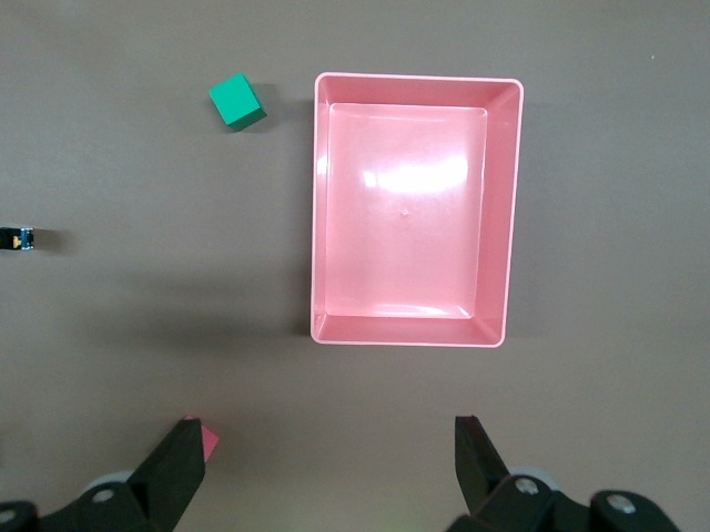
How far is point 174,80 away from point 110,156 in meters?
0.140

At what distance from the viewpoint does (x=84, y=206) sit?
1.981ft

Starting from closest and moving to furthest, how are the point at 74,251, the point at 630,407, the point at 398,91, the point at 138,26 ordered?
the point at 398,91 < the point at 138,26 < the point at 74,251 < the point at 630,407

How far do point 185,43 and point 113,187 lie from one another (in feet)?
0.727

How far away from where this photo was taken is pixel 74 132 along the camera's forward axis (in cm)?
58.8

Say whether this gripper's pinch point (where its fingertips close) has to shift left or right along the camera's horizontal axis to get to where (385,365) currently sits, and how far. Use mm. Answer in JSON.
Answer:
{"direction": "right", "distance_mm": 52}

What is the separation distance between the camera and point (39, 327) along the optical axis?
0.628 metres

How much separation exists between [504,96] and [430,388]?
1.369 feet

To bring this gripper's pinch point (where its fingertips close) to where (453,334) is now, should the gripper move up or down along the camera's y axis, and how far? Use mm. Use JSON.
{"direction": "down", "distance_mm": 29}

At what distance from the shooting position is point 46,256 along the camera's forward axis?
613 mm

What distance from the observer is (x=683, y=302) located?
0.628m

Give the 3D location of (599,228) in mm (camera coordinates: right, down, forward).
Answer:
(347, -56, 612)

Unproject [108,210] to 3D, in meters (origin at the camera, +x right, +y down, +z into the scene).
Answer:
(-0.354, -0.082, 0.605)

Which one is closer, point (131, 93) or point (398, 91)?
point (398, 91)

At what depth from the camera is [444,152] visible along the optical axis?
59.7cm

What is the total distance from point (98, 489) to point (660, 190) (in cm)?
72.1

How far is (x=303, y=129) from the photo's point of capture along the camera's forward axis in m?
0.590

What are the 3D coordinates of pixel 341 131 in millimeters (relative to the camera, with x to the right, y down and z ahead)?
(-23, -189, 593)

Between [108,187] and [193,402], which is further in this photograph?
[193,402]

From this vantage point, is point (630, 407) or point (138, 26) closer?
point (138, 26)

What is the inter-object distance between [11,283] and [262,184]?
396 mm

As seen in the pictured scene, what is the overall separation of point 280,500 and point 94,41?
719 mm

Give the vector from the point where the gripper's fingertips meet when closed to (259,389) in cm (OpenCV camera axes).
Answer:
(-13.8, 12.4, 48.2)

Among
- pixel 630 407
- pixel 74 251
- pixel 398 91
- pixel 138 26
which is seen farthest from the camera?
pixel 630 407

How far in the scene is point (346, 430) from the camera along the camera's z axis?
0.657 meters

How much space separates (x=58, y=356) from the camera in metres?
0.636

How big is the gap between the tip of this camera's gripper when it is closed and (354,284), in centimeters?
46.2
